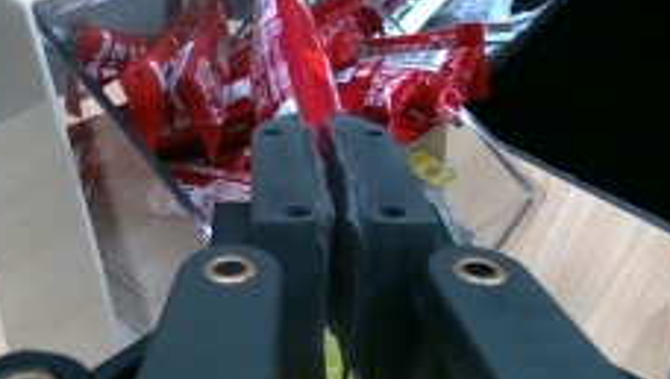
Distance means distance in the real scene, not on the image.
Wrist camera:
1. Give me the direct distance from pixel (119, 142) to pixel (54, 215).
1.9 in
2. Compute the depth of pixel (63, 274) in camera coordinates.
8.8 in
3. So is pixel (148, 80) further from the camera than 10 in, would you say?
nope
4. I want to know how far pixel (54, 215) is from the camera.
8.0 in
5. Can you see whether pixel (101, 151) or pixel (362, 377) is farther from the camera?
pixel (101, 151)
